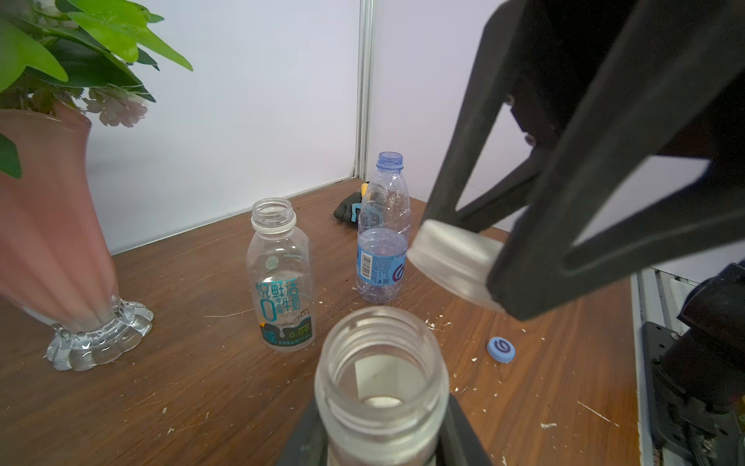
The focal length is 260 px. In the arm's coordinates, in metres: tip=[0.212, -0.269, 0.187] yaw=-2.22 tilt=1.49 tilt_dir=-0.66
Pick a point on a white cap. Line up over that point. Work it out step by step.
White cap: at (451, 258)
Spot straight below the gripper: below the image
Error right in the image ≈ 0.020 m
Error up in the image ≈ 0.009 m
Image right, in the arm's axes = (cos(yaw), sin(yaw)) = (cos(-2.22), sin(-2.22)) = (-0.605, -0.797)
Image up, in the arm's axes = (-sin(yaw), cos(yaw)) = (0.797, -0.605)
Move = error right × image right + error up × image up = 0.020 × (-0.605, -0.797) + 0.009 × (0.797, -0.605) = (-0.005, -0.021) m
Goal = tip + move = (0.212, -0.269) + (-0.005, -0.021) = (0.207, -0.290) m
Distance to move = √((-0.005)² + (-0.021)²) = 0.022 m
Already lined up (within 0.02 m)? 0.022 ≥ 0.02, so no
